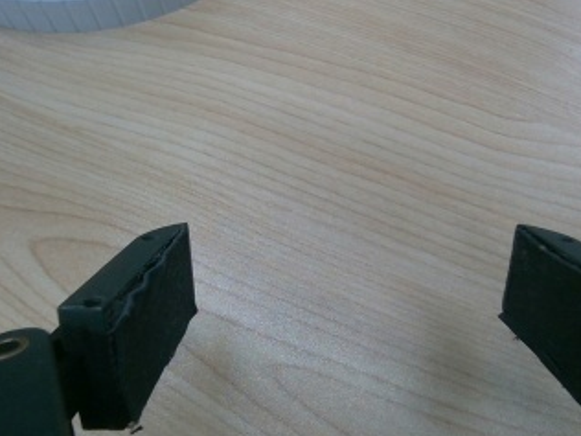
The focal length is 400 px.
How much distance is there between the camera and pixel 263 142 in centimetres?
15.3

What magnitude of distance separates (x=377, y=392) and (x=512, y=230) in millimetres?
71

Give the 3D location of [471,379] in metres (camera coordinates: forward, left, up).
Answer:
(0.107, -0.050, -0.045)

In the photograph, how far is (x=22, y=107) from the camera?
166 mm

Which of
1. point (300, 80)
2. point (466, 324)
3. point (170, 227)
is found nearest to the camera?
point (170, 227)

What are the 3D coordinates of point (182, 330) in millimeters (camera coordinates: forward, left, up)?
(89, 23, -25)

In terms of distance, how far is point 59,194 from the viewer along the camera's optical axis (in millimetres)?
143

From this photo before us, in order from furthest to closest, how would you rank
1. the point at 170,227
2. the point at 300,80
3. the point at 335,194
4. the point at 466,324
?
the point at 300,80
the point at 335,194
the point at 466,324
the point at 170,227

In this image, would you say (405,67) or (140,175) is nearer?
(140,175)

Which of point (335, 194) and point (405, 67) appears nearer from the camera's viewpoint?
point (335, 194)

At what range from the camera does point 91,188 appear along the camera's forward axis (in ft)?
0.474

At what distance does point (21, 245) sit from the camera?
5.25 inches

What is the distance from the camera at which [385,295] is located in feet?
0.395

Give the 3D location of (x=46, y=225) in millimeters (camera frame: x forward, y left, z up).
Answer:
(137, 81, -2)

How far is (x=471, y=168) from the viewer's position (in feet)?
0.472

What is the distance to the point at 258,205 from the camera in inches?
5.46

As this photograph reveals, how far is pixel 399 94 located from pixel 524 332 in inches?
4.39

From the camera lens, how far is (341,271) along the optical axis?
0.410 feet

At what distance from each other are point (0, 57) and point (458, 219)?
0.204 meters

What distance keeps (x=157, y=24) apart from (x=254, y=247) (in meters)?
0.130

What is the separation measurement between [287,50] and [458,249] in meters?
0.116

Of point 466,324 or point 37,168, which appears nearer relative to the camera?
point 466,324

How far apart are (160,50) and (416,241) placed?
0.461ft
